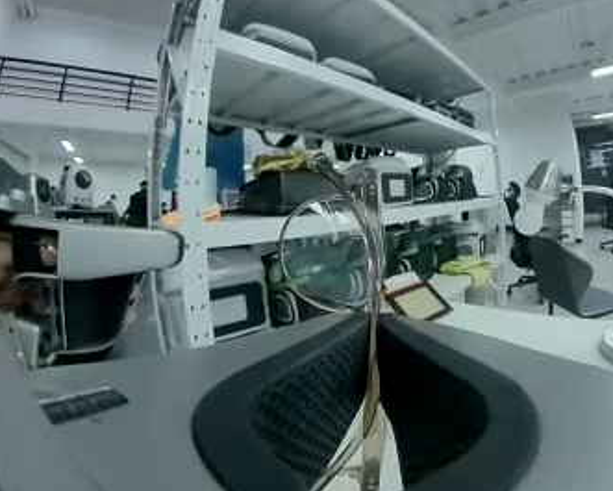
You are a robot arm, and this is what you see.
- Estimate depth: the spot at (x=312, y=93).
(A) 1.38 m
(B) 0.85 m
- (B)
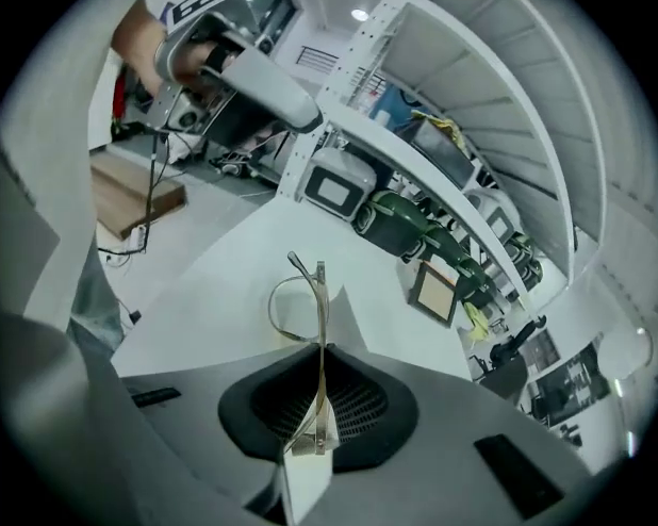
- Estimate depth: the spot at (x=326, y=125).
(A) 0.09 m
(B) 0.59 m
(C) 0.32 m
(D) 0.17 m
- (C)
